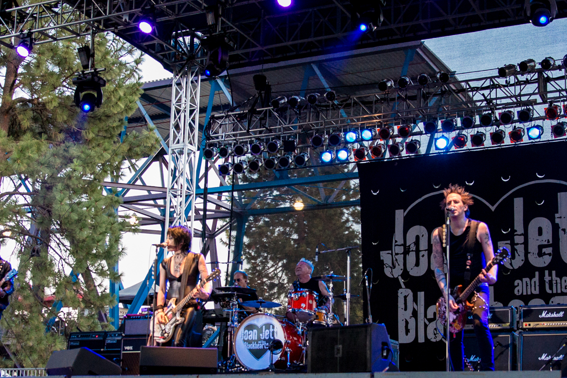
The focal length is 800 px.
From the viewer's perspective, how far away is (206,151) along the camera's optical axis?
14.8 metres

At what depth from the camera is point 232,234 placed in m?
18.0

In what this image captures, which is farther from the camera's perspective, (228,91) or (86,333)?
(228,91)

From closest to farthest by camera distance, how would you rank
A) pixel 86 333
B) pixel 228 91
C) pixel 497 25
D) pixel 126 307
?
pixel 86 333 → pixel 497 25 → pixel 228 91 → pixel 126 307

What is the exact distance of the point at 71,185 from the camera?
14.9 metres

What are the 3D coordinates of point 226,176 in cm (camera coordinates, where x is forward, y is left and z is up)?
(1601, 113, 26)

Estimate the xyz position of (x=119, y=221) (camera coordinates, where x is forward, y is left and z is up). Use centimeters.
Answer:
(1550, 321, -65)

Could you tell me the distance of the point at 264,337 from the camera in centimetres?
1026

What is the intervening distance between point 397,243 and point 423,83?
2.96 meters

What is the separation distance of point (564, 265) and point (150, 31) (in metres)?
7.59

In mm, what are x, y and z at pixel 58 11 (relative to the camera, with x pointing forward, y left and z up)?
(12535, 3600, 2853)

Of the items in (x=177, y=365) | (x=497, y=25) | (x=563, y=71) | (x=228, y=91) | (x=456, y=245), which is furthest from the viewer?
(x=228, y=91)

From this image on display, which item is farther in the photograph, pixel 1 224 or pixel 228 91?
pixel 228 91

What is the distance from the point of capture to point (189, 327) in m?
7.84

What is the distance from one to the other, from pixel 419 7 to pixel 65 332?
870 cm

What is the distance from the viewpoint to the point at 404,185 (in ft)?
48.5

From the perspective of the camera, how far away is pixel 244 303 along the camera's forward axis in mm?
10933

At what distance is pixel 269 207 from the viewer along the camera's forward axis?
18225mm

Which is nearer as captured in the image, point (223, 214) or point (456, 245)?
point (456, 245)

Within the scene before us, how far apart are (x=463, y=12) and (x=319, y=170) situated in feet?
21.3

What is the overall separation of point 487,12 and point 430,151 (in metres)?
4.19

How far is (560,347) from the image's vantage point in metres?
9.05

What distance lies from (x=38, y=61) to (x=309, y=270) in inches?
290
